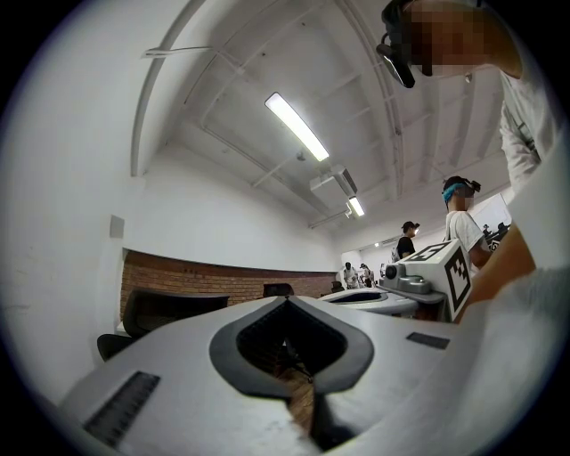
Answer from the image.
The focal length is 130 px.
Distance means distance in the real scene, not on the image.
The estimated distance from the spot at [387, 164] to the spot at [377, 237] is 2.53 m.
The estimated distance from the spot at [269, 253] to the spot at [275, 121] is 2.39 m.
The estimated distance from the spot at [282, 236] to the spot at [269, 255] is 0.66 m.
